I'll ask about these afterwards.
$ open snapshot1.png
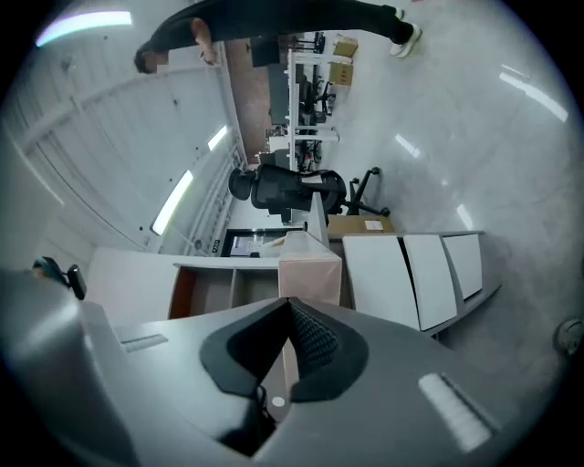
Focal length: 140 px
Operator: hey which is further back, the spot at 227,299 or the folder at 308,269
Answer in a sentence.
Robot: From the camera's viewpoint, the farther of the spot at 227,299 and the folder at 308,269 is the spot at 227,299.
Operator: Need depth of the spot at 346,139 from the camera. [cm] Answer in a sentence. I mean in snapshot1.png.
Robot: Measured from the camera, the spot at 346,139 is 160 centimetres away.
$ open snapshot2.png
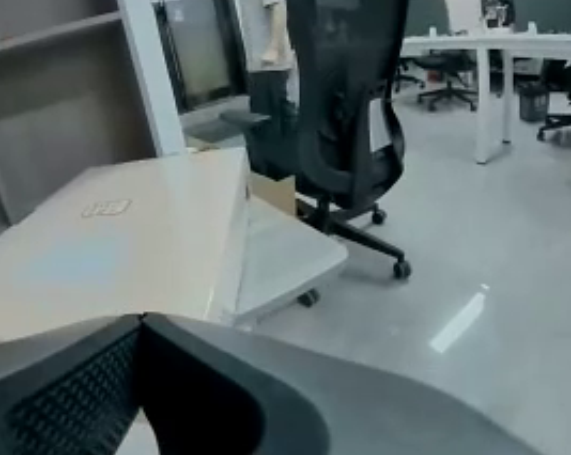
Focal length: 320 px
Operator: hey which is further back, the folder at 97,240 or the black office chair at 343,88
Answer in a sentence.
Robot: As for the folder at 97,240 and the black office chair at 343,88, the farther away is the black office chair.
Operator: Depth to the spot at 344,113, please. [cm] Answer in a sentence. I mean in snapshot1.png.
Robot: The distance from the camera to the spot at 344,113 is 152 centimetres.
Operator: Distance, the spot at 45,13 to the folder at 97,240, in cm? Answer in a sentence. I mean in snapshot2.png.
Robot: In the real scene, the spot at 45,13 and the folder at 97,240 are separated by 46 centimetres, point to point.
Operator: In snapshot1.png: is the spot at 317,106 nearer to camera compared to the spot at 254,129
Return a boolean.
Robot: True
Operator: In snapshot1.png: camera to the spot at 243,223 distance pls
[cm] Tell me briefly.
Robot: The spot at 243,223 is at a depth of 398 centimetres.
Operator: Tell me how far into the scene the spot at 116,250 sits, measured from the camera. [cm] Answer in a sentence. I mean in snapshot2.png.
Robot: The spot at 116,250 appears at a camera distance of 23 centimetres.
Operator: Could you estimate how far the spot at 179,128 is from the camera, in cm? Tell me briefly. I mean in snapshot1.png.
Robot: The spot at 179,128 is at a depth of 187 centimetres.
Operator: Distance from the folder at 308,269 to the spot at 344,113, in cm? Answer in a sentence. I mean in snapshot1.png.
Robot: The segment joining the spot at 344,113 and the folder at 308,269 has a length of 230 centimetres.
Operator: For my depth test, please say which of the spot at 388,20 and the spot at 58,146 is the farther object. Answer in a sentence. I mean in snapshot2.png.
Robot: Between the spot at 388,20 and the spot at 58,146, the one lying at greater depth is the spot at 388,20.
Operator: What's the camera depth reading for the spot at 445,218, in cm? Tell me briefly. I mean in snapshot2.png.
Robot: The scene depth at the spot at 445,218 is 163 centimetres.
